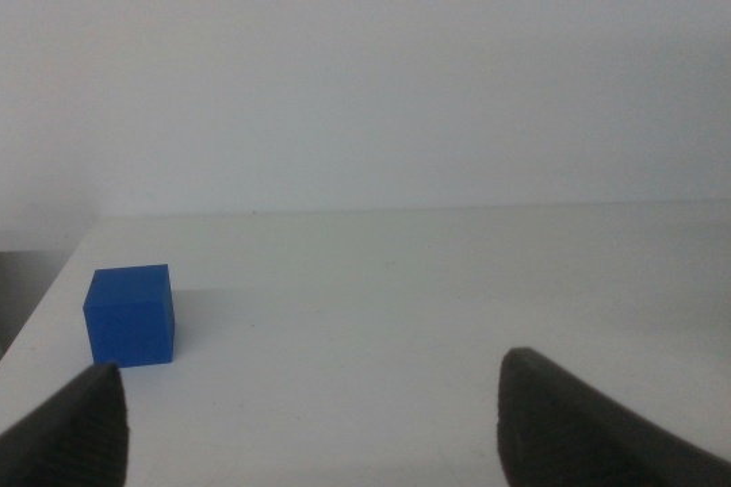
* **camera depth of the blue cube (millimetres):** 395
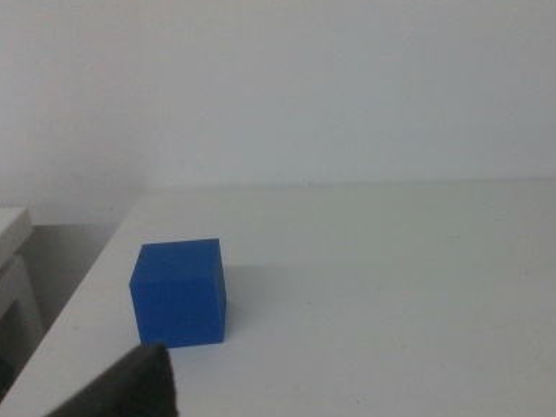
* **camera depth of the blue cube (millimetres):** 395
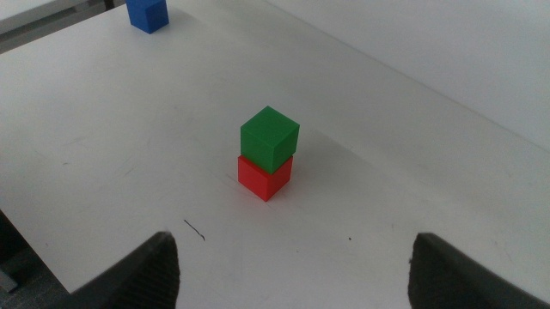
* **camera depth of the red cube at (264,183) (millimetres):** 472
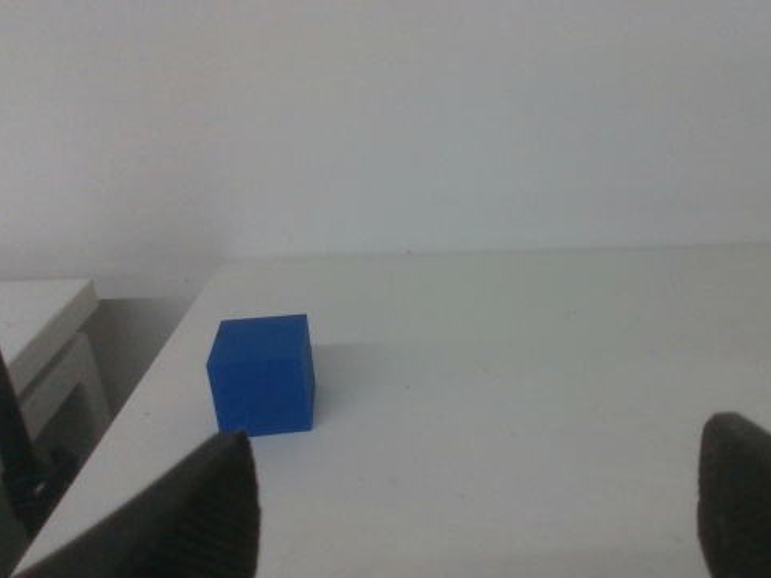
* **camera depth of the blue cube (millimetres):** 396
